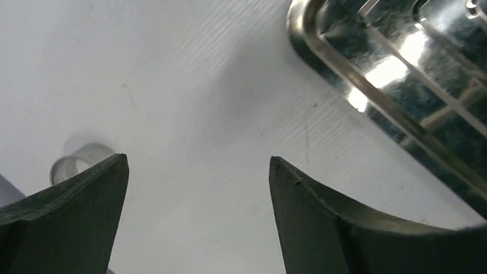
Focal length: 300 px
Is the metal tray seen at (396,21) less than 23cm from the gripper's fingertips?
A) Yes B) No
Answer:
A
